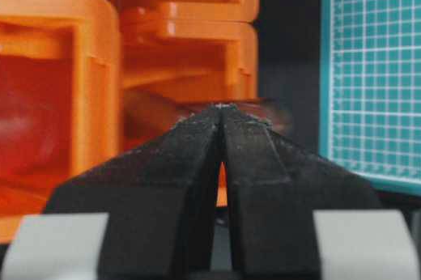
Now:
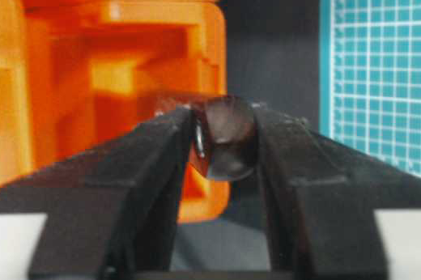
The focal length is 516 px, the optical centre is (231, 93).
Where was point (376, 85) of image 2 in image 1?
[370, 102]
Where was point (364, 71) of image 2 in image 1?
[360, 90]
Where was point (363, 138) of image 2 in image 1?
[358, 149]
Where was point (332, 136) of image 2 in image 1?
[331, 148]
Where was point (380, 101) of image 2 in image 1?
[374, 115]
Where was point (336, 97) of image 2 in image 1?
[334, 113]
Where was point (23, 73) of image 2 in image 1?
[116, 69]
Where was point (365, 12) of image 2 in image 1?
[360, 40]
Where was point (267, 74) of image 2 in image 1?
[272, 95]
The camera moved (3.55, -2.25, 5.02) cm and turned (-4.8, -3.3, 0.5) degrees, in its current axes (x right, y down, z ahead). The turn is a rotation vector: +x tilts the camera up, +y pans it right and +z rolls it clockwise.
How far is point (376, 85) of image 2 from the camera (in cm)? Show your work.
Same point in image 1: (370, 102)
Lens distortion: small
Corrected for the turn = (370, 102) rotated by (4.8, 3.3, -0.5) degrees = (403, 57)
Shift in y = 57 − 85 = -28 px
Pixels from centre = 57 − 93 = -36 px
Depth = (focal length × move down − pixels from centre × move ahead) / shift = (516 × (-2.25) − (-36) × 5.02) / (-28) = (-1161 − (-180.72)) / (-28) = -980.28 / (-28) = 35.0 cm
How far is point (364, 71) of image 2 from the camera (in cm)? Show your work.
Same point in image 1: (360, 90)
Lens distortion: small
Corrected for the turn = (360, 90) rotated by (4.8, 3.3, -0.5) degrees = (392, 45)
Shift in x = 392 − 364 = 28 px
Pixels from centre = 392 − 231 = 161 px
Depth = (focal length × move right − pixels from centre × move ahead) / shift = (516 × 3.55 − 161 × 5.02) / 28 = (1831.8 − 808.22) / 28 = 1023.58 / 28 = 36.6 cm
